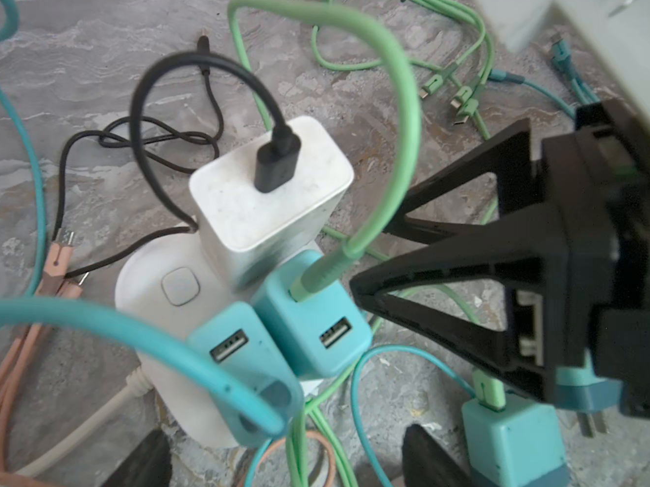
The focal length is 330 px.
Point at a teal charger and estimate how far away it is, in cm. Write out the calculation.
Location: (319, 329)
Edges: (276, 268), (345, 368)
Size in the image = √((345 − 276)² + (368 − 268)²) = 121 px
Real size ≈ 4.0 cm
Depth = focal length × real size / size in the image = 330 × 4.0 / 121 = 10.9 cm
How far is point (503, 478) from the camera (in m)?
0.162
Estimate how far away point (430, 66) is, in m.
0.259
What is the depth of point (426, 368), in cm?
19.8
